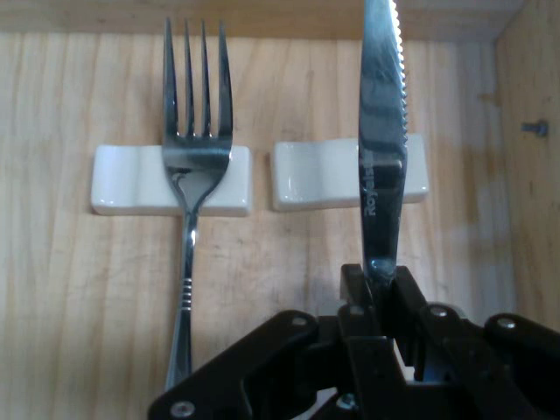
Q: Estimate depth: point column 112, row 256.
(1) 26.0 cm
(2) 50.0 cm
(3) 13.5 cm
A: 1
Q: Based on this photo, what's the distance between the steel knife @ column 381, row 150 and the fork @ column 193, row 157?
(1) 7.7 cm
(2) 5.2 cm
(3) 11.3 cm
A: 3
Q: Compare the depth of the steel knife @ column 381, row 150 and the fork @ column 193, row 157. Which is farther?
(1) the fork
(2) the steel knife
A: 1
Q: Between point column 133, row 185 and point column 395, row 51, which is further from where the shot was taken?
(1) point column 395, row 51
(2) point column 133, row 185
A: 2
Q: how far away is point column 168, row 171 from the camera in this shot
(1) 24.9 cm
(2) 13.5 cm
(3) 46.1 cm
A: 1
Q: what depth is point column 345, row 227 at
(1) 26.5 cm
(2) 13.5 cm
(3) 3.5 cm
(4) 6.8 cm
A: 1
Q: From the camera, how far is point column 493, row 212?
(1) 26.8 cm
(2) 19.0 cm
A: 1
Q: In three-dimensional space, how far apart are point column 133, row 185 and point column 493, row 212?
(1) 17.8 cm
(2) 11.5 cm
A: 1
